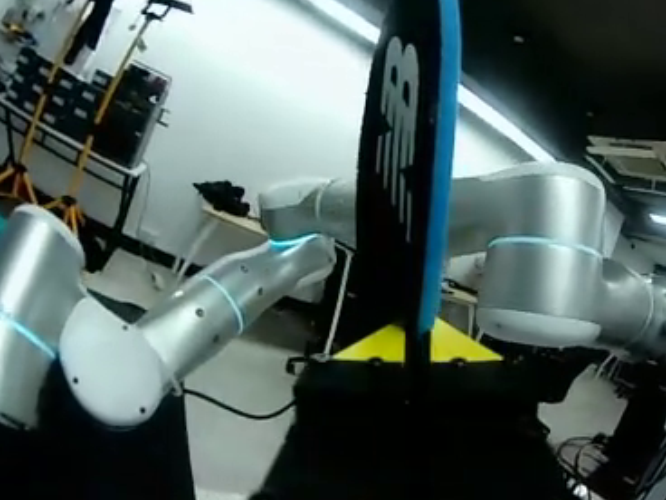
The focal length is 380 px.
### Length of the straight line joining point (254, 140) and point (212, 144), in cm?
about 34.2 centimeters

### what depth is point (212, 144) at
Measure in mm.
about 2831 millimeters

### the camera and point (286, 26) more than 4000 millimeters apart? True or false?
false

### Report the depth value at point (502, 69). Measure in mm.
about 3155 millimeters

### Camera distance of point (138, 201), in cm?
about 277.6 centimeters

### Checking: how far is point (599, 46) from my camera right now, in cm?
about 212.4 centimeters

